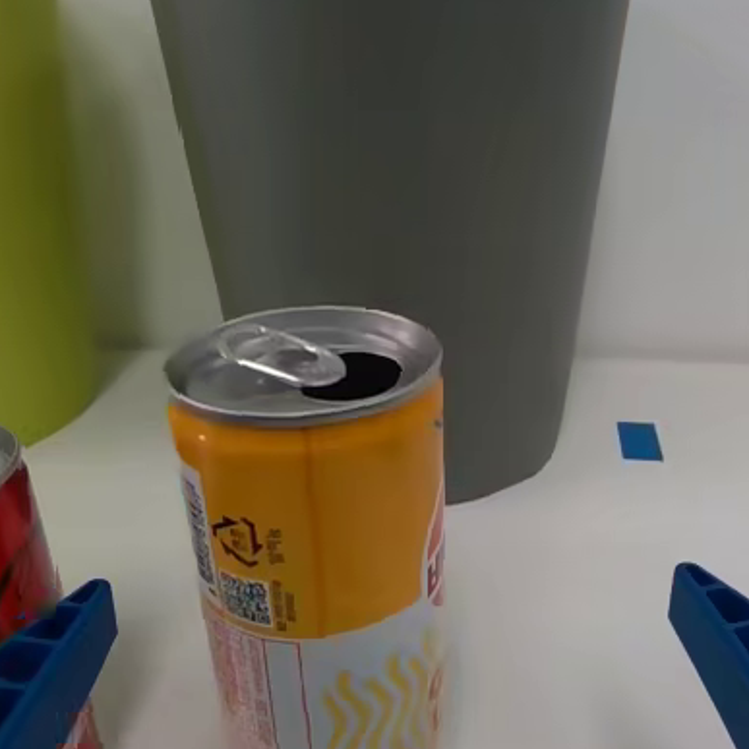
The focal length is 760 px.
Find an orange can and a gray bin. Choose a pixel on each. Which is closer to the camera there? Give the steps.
Orange can: at (310, 480), depth ≈ 12.5 cm
Gray bin: at (436, 107), depth ≈ 25.2 cm
Comparison: 12.5 < 25.2
Answer: orange can
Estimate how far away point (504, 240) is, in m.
0.28
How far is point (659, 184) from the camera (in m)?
0.43
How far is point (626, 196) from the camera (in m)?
0.44
